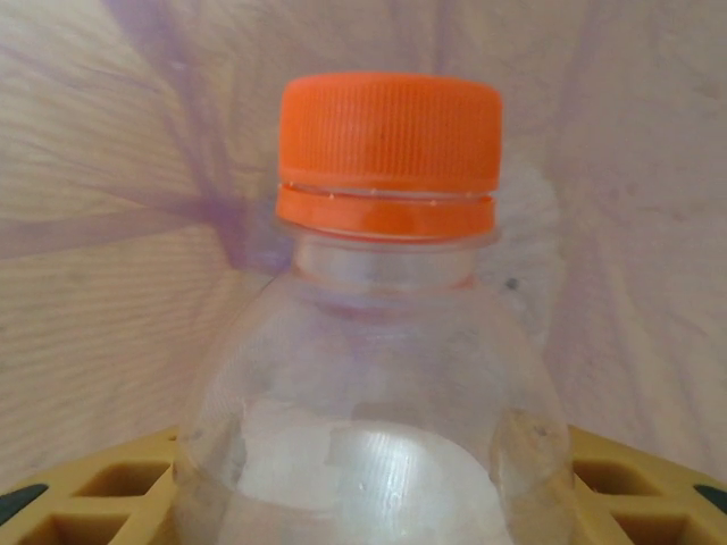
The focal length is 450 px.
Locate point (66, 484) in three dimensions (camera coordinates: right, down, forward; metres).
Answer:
(-0.043, 0.031, 0.064)

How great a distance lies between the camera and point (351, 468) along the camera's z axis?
6.1 cm

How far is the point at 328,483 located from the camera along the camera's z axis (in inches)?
2.37

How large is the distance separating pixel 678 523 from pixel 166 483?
7.0 centimetres

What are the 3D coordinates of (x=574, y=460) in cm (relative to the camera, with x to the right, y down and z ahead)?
(3.3, 3.0, 7.1)

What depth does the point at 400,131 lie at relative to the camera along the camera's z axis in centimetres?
6.5

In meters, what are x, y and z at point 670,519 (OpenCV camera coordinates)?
(0.040, 0.032, 0.058)

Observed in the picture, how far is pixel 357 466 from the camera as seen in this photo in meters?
0.06

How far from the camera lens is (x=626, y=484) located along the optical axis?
0.226 ft

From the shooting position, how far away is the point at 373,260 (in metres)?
0.07

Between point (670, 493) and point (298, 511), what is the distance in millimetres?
51

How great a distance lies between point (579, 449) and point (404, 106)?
0.06 metres

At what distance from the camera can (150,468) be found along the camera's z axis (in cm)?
7.1

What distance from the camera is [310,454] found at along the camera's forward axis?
63mm

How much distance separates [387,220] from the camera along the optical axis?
7.0 cm
